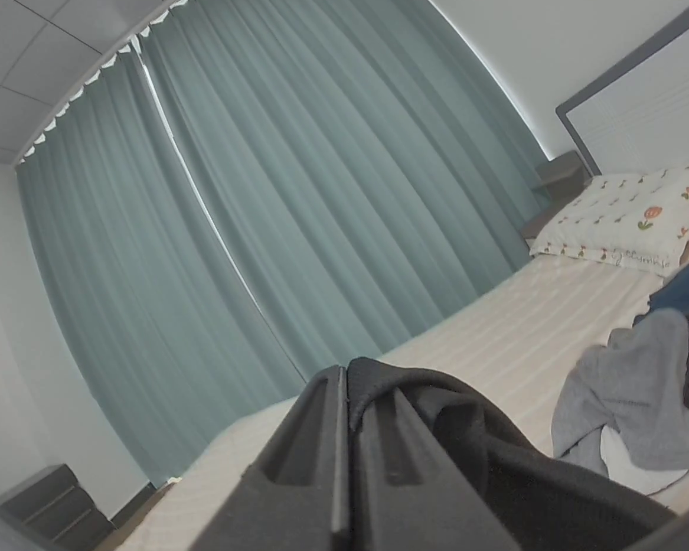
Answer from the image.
### Figure out whether pixel (185, 205) or pixel (552, 439) is nearer the camera.
Looks like pixel (552, 439).

### how about pixel (233, 339), is it farther than 0.71 metres from the camera
yes

### In the actual world, pixel (473, 291) is how far from pixel (107, 121)?
2.53 metres

### What depth does the camera see pixel (519, 185) at?
Maybe 1.44 metres.

### Can you tell how far pixel (107, 121) is from the camera?
Estimated at 1.58 metres.

